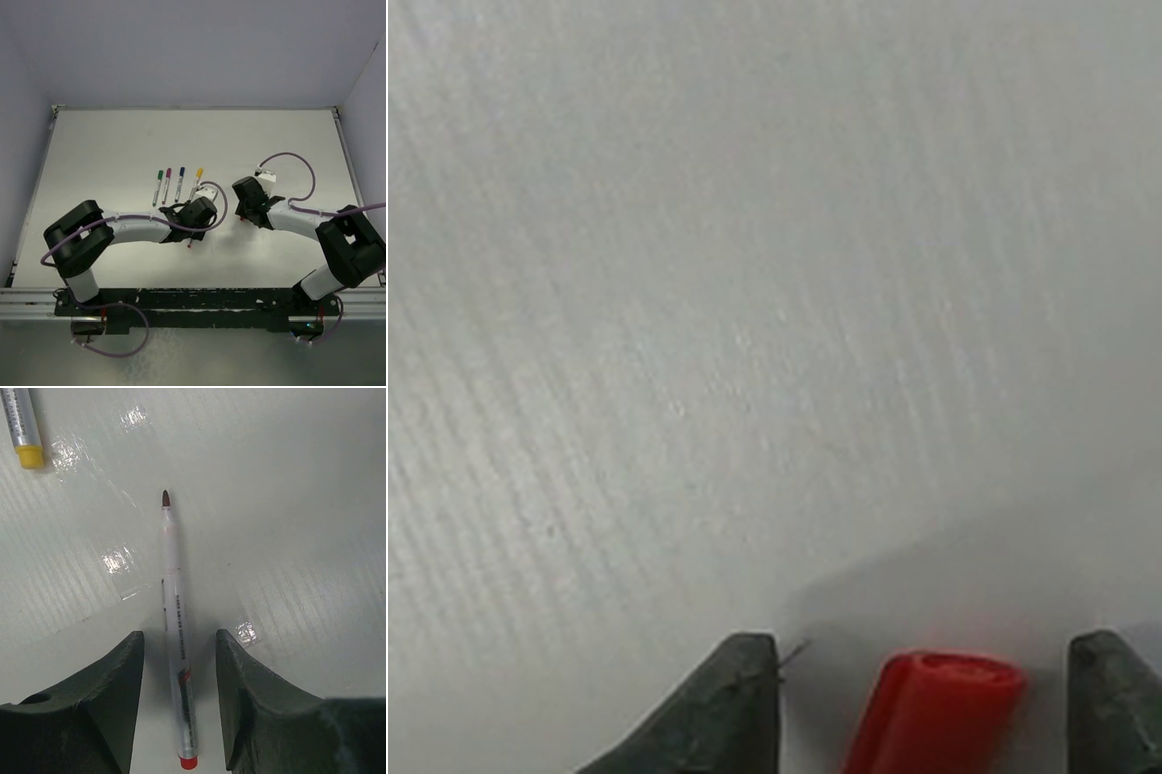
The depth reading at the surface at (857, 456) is 14.9 cm.
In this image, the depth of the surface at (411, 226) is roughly 15.7 cm.
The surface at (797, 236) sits 14.8 cm from the camera.
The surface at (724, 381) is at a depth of 15.1 cm.
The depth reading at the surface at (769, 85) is 14.7 cm.
